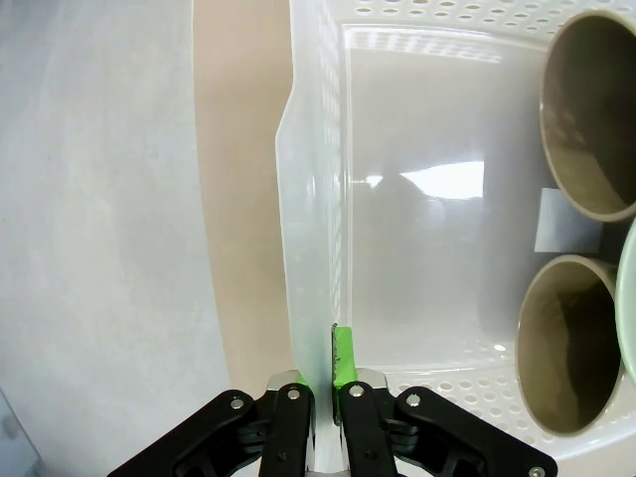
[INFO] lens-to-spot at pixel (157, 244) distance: 1.195 m
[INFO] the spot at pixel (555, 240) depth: 0.186 m
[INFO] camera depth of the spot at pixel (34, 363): 1.637 m
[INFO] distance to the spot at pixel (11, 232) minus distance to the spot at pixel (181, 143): 0.266 m
